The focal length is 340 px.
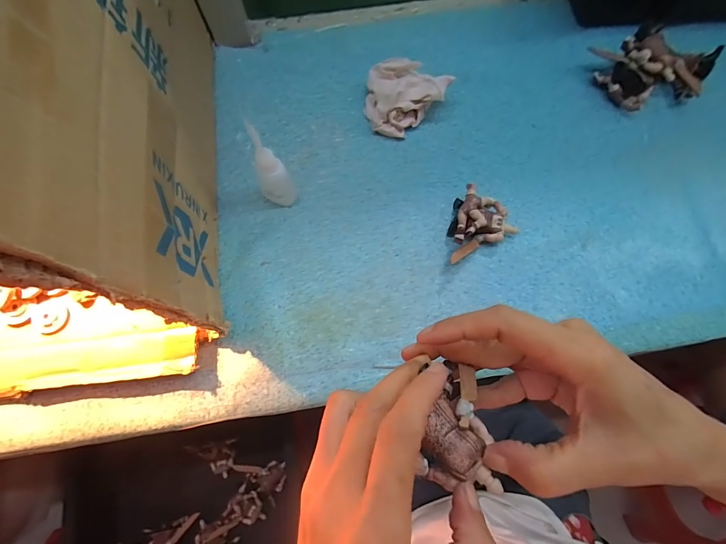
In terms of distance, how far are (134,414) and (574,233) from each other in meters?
0.42

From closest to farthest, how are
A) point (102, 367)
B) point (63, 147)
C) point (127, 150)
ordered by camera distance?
1. point (63, 147)
2. point (127, 150)
3. point (102, 367)

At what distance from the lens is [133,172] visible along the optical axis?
18.6cm

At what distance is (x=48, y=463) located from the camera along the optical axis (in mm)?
531

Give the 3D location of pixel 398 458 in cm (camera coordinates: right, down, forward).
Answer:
(1.3, 7.0, 12.6)

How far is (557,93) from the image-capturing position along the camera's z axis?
0.36 meters

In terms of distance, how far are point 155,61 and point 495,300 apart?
0.32 meters

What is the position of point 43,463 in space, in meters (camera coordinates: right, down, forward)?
(-0.496, 0.298, 0.523)

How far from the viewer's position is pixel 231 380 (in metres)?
0.28

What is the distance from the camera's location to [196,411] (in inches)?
10.82

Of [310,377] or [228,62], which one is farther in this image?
[228,62]

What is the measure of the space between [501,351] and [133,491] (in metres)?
0.62

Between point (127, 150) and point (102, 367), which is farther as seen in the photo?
point (102, 367)

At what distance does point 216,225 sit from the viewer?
1.054 ft

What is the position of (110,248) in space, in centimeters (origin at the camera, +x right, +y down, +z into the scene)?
(-11.7, -1.1, 15.6)

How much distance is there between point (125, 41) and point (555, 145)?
372mm

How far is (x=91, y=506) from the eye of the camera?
0.46 m

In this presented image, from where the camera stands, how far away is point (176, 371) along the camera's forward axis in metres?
0.27

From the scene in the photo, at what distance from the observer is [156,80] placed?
0.23m

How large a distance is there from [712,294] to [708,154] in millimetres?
158

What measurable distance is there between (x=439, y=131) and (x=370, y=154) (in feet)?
0.25

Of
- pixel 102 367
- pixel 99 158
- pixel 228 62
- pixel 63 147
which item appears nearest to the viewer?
pixel 63 147

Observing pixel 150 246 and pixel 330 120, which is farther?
pixel 330 120
